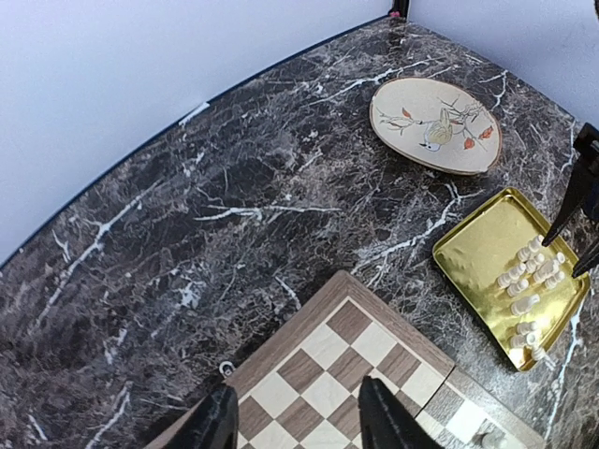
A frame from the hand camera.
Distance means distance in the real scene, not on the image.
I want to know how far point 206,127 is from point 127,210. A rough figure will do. Roughly 17 cm.
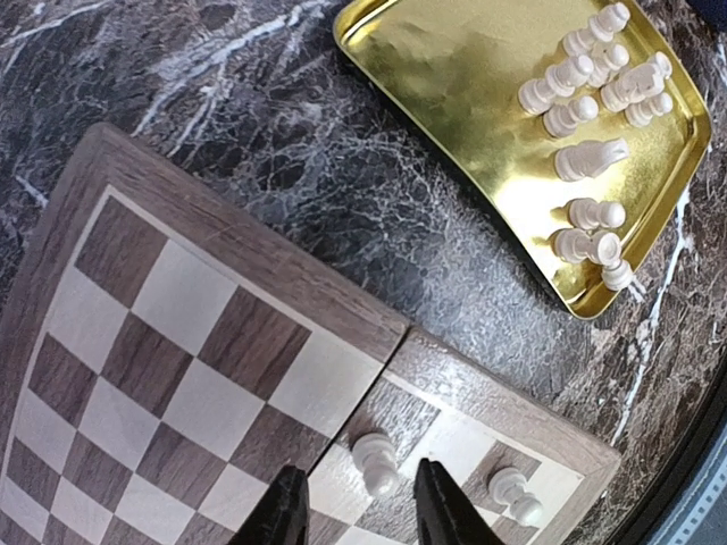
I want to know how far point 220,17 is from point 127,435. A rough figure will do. Roughly 18 cm.
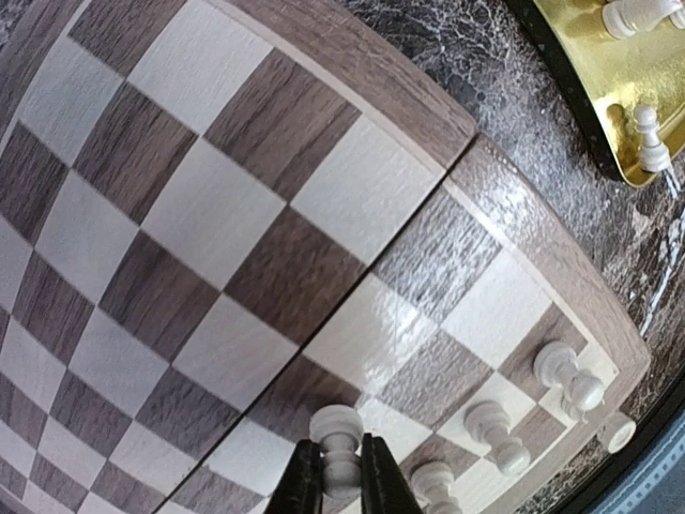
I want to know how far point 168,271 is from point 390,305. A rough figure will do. Roughly 6 cm.
